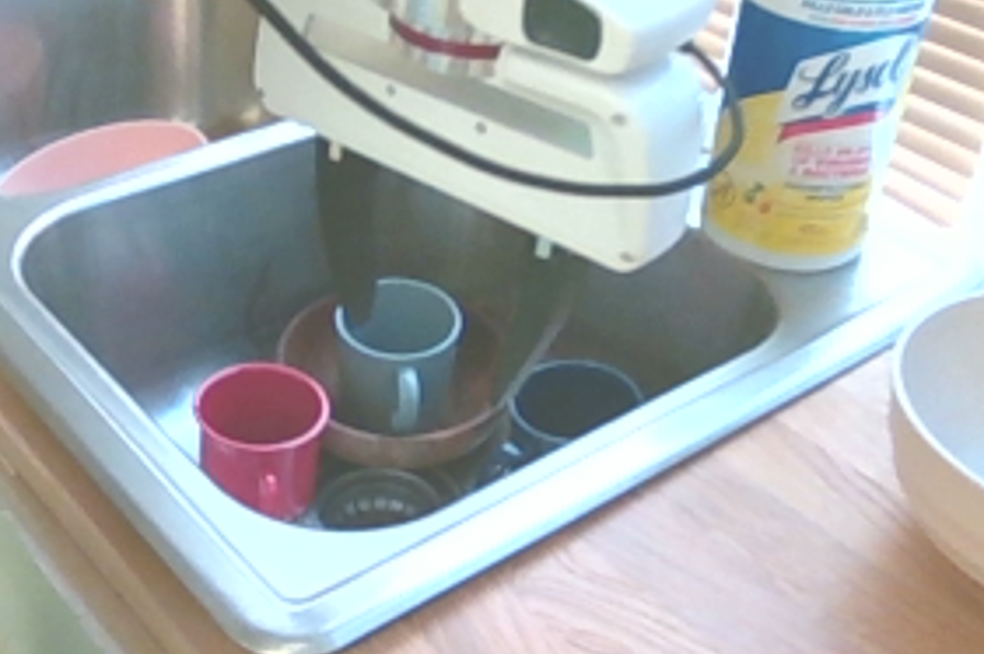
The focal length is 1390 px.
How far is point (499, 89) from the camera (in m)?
0.508
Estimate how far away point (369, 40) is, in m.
0.540
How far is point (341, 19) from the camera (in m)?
0.545
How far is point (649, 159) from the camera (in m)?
0.468
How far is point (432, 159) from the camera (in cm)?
53.9
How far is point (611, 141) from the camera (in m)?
0.482
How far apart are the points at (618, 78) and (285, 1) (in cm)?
15.6
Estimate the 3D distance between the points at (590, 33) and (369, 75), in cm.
11.4
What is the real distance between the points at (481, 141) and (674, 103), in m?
0.081
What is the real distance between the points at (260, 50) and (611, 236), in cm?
17.3
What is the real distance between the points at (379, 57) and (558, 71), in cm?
9.0
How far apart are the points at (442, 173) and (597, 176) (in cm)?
6.9
